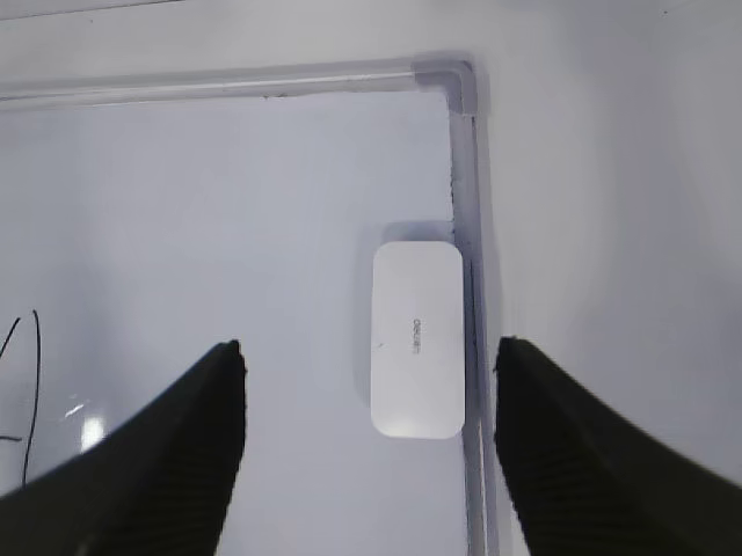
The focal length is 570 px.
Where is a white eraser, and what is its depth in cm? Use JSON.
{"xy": [419, 275], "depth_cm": 38.7}
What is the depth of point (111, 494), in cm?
6.8
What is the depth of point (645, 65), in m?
0.43
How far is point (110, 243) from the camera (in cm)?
44.6
